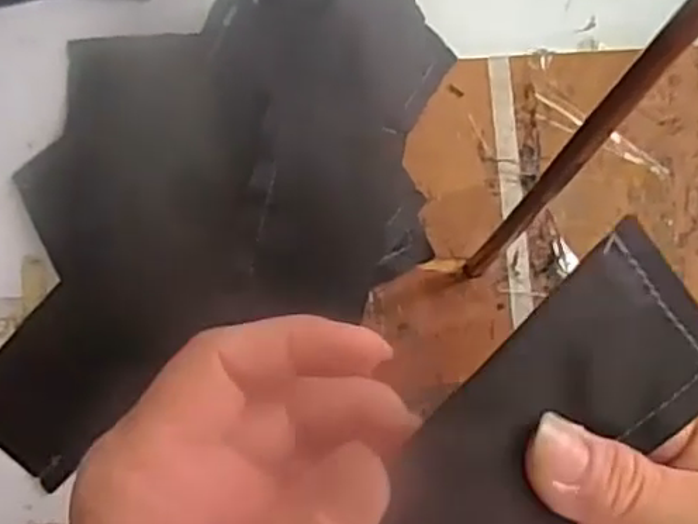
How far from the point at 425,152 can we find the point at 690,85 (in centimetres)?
12.0

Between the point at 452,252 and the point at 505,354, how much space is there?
0.146m

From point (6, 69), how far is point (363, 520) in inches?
10.58

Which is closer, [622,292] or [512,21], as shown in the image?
[622,292]

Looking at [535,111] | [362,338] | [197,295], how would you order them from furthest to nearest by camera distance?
[535,111]
[197,295]
[362,338]

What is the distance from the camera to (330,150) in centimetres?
31.8

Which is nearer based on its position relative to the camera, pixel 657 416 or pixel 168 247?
pixel 657 416

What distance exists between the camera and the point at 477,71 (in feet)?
1.125

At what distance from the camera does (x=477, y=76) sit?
1.122 feet

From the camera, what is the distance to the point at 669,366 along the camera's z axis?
20.4cm

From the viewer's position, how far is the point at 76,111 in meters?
0.345

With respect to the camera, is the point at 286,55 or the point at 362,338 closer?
the point at 362,338

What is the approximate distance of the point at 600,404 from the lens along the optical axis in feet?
0.668

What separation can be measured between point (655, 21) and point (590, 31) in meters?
0.028

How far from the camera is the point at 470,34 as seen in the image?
1.160ft

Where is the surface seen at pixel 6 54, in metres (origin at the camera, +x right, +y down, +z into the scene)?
(-0.140, -0.084, 0.347)

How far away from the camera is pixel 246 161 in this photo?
0.314m

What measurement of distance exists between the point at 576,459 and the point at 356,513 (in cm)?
6.2

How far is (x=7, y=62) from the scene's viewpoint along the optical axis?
1.136 ft

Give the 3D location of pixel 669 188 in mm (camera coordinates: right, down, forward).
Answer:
(137, -32, 338)

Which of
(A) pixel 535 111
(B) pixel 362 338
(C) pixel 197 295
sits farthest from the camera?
(A) pixel 535 111

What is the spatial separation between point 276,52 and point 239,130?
0.034m

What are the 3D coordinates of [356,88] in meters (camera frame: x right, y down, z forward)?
(0.003, -0.068, 0.323)
